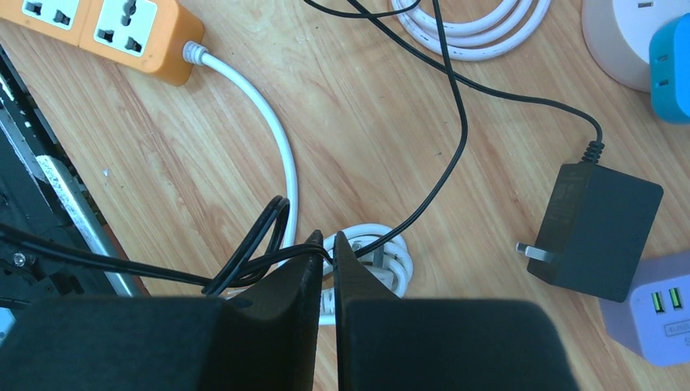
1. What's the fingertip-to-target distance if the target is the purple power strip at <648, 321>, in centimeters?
19.4 cm
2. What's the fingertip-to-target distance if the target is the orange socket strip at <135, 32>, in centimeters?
18.0 cm
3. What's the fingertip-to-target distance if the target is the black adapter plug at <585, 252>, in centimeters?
15.3 cm
